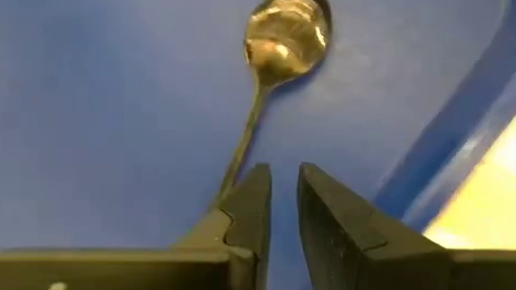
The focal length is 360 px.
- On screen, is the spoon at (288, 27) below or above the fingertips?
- above
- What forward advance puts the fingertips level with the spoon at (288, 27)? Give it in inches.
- 2.7 in
